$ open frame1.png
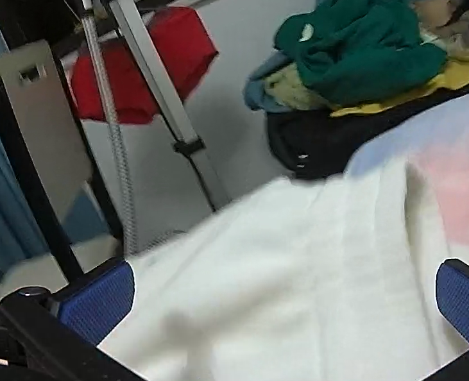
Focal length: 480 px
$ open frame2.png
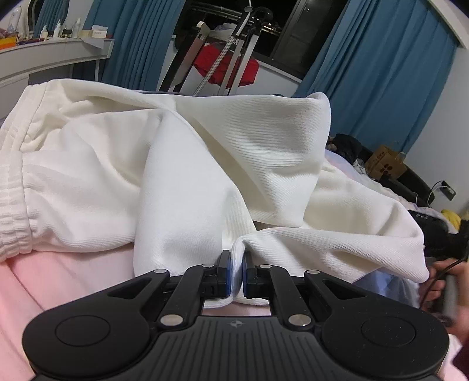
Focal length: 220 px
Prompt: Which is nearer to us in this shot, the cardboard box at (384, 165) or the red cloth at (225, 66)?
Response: the red cloth

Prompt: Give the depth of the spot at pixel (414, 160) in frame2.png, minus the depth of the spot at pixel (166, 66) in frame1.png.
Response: 14.9 inches

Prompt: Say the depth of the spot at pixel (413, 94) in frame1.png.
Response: 41.9 inches

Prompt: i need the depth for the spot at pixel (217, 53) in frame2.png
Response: 42.1 inches

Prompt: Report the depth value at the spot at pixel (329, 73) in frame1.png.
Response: 42.6 inches

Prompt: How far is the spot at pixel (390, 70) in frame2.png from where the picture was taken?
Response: 49.3 inches

